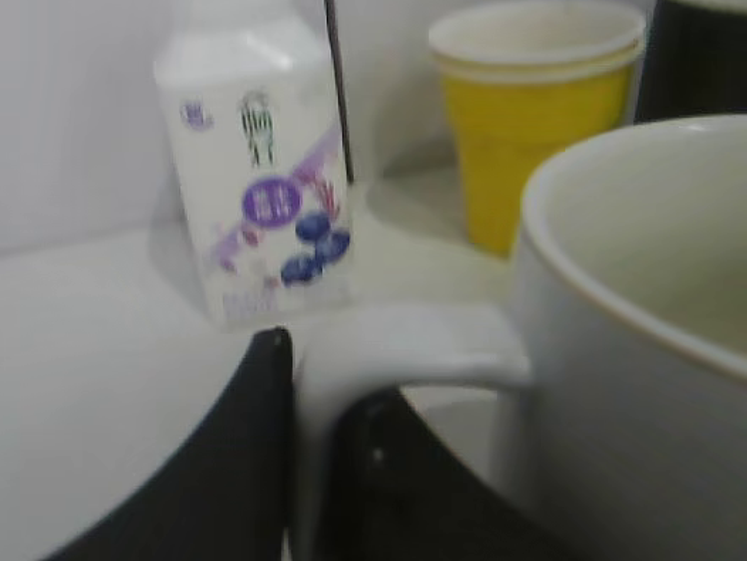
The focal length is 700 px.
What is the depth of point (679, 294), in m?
0.116
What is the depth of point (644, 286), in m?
0.115
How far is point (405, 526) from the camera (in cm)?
6.6
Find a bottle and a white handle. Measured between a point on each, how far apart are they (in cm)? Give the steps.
Bottle: pixel (243, 71), depth: about 21.0 cm
White handle: pixel (401, 344), depth: about 8.7 cm
Difference in the image plane: about 6.3 cm
Depth difference = 21.0 - 8.7 = 12.3 cm
Straight-line distance = sqrt(difference in the image plane^2 + depth difference^2) = sqrt(6.3^2 + 12.3^2) = 13.8 cm
